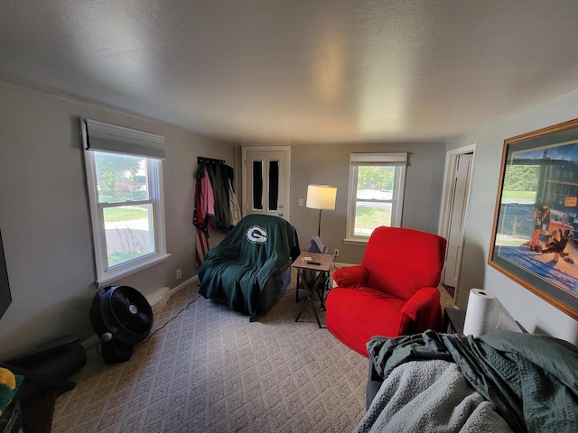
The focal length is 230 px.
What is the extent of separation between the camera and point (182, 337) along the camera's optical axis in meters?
2.20

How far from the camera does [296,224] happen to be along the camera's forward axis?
4.17 meters

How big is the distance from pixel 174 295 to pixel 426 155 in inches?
159

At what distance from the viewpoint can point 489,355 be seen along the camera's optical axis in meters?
0.87

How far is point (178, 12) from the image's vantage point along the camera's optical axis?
0.81 meters

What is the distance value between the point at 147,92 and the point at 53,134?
82 centimetres

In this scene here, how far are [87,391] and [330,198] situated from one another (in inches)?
109

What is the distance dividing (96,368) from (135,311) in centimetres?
45

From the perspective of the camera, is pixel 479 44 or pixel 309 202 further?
pixel 309 202

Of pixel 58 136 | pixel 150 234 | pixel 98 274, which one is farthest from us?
pixel 150 234

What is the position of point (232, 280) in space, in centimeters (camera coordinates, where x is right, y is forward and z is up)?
(-62, 256, -70)

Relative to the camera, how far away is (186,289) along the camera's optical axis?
10.4 ft

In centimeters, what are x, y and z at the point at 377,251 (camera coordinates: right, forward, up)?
(96, 251, -38)

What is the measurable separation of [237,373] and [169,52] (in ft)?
6.95

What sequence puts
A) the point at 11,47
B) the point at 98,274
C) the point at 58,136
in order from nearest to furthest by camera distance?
1. the point at 11,47
2. the point at 58,136
3. the point at 98,274

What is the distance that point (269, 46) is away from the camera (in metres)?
1.01

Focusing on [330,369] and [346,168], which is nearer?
[330,369]

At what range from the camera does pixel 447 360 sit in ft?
3.05

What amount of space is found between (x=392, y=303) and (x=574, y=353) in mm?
1361

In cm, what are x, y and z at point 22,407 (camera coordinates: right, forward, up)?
(-156, 136, -112)

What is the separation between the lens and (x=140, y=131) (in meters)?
2.38

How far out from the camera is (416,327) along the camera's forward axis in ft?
5.75
